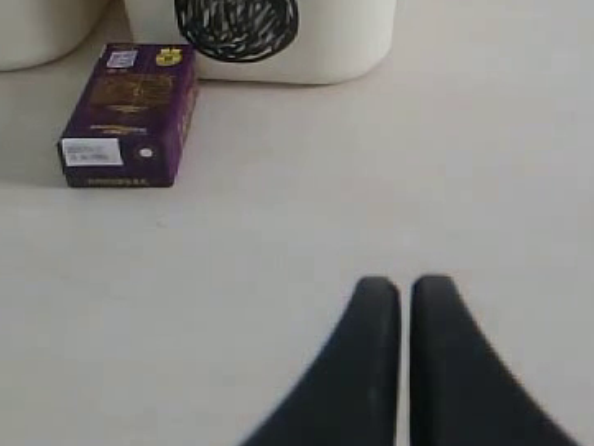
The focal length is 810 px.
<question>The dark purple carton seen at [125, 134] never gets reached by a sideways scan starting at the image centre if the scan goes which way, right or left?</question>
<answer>right</answer>
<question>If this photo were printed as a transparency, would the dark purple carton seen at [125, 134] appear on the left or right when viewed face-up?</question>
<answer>left</answer>
